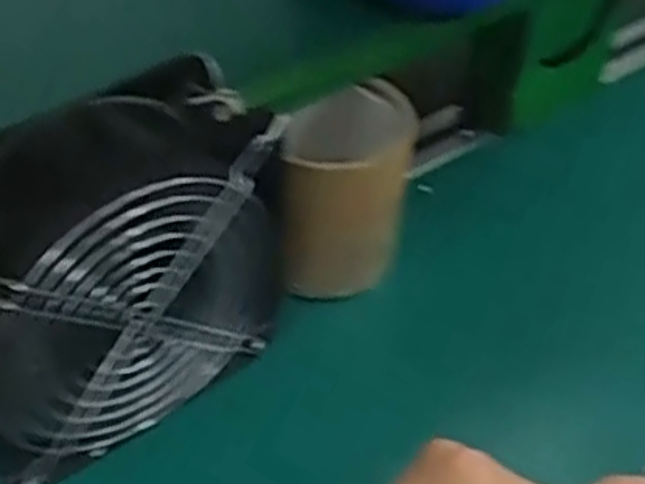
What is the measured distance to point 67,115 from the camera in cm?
34.1

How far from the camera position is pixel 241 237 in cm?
38.9

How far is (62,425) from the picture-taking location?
377 millimetres

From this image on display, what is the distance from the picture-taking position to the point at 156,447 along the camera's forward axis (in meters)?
0.42

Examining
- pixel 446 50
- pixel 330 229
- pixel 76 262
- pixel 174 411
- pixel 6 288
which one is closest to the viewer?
pixel 6 288

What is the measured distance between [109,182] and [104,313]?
0.05 meters

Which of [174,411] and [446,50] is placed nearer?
[174,411]

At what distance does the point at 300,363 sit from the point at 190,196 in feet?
0.51

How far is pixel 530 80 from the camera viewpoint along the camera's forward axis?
0.55 meters

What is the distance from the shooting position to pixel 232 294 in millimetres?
407

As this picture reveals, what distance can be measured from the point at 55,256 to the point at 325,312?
171 millimetres

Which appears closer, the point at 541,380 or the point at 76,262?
the point at 76,262

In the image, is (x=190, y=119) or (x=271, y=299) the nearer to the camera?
(x=190, y=119)

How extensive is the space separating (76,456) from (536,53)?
332mm

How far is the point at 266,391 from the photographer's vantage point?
460mm

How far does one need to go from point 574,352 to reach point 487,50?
0.868 ft

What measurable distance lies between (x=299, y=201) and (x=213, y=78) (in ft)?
0.27

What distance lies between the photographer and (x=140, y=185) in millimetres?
348

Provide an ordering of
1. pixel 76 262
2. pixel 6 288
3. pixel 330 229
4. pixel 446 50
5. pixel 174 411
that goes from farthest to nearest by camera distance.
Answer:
pixel 446 50 → pixel 330 229 → pixel 174 411 → pixel 76 262 → pixel 6 288

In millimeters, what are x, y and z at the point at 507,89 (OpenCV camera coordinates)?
(109, -90, 557)

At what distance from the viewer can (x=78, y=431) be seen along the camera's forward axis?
38.4 centimetres

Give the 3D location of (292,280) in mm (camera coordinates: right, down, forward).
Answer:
(-15, 19, 461)

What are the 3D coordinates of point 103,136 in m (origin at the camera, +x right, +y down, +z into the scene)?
(-0.083, -0.040, 0.345)
